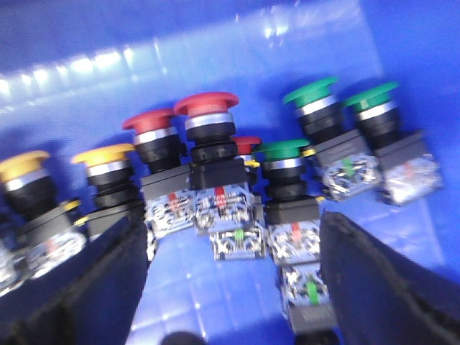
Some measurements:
The red button near (205, 103) width in m? Answer: 0.012
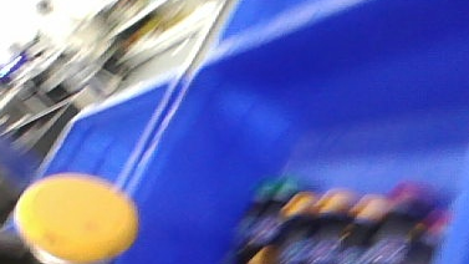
The yellow button near (80, 219) width in m? Answer: 0.038
